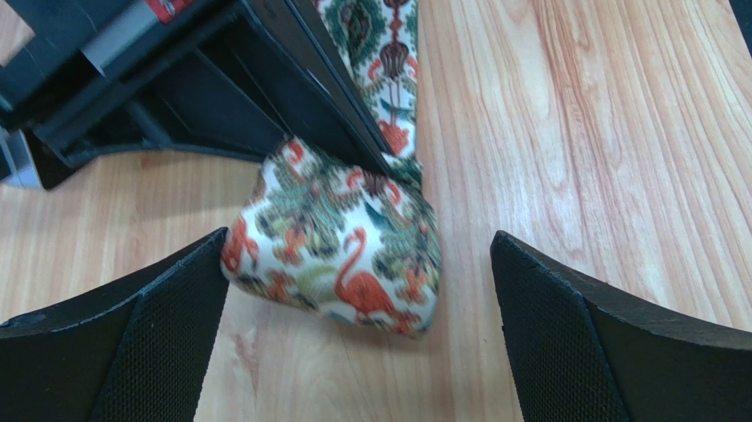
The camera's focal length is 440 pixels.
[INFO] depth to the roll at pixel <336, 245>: 12.7 centimetres.
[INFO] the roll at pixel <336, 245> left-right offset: 0.7 centimetres left.
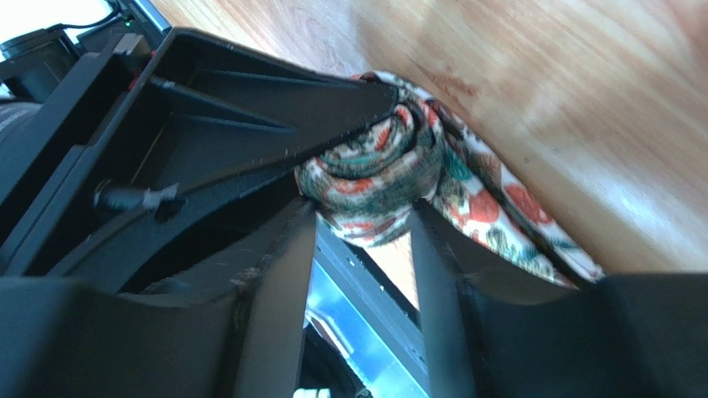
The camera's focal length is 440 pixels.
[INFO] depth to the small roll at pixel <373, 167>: 14.1 centimetres.
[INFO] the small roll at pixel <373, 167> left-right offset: 0.4 centimetres right.
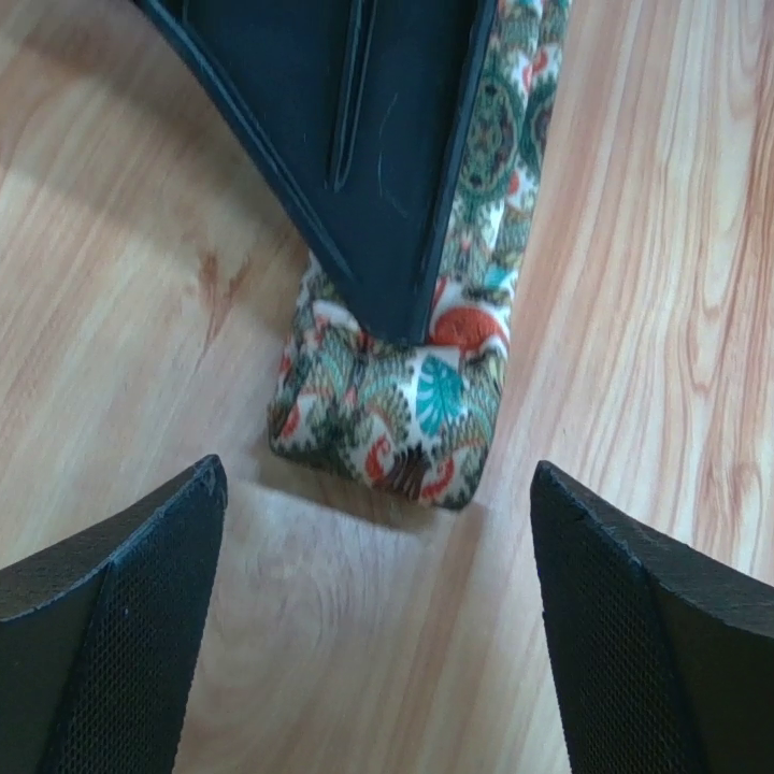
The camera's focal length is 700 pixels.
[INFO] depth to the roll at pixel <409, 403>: 15.0 centimetres.
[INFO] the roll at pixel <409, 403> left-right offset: 0.7 centimetres right.
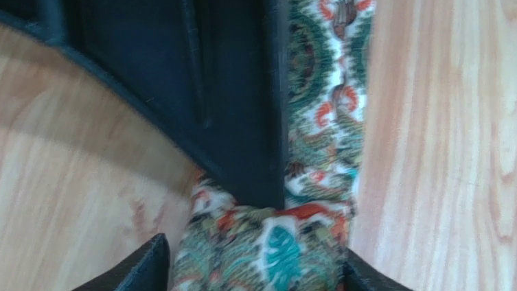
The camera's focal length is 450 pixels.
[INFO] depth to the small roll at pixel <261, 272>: 11.7 centimetres.
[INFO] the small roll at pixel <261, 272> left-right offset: 0.5 centimetres right.
